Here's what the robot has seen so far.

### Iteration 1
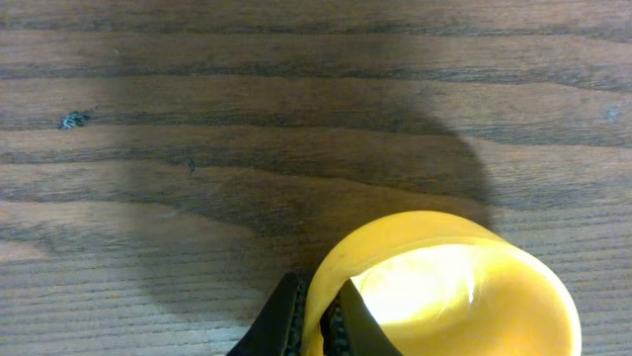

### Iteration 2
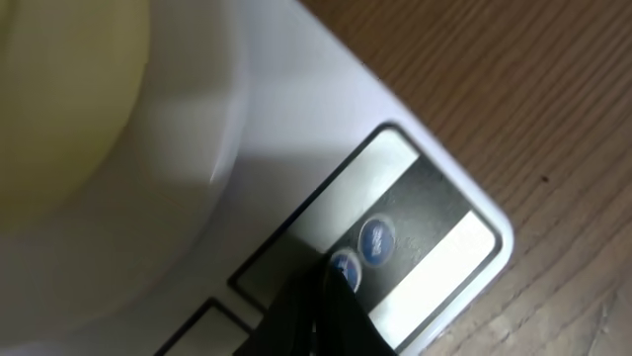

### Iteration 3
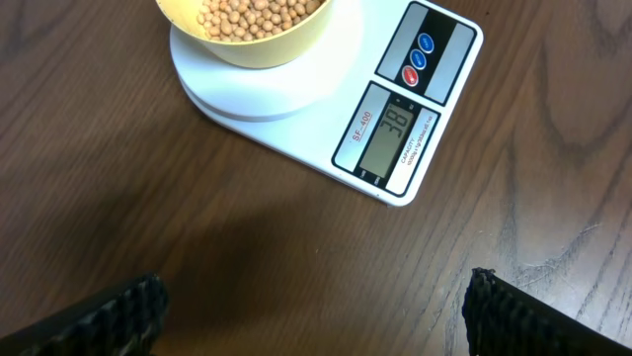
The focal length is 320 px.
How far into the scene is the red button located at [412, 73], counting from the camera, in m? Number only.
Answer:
0.230
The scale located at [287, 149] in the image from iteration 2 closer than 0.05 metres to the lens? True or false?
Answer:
false
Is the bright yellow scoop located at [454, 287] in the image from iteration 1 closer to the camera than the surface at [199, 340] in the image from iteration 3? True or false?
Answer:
true
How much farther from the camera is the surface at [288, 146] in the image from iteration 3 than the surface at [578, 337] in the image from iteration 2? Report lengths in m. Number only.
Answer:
0.107
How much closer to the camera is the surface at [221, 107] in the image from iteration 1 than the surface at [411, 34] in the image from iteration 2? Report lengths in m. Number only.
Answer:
0.029
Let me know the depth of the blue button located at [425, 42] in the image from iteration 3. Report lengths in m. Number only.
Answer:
0.234
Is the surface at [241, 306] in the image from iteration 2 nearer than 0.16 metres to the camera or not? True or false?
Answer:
true
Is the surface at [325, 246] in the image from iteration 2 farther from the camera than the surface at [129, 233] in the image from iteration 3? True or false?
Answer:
false
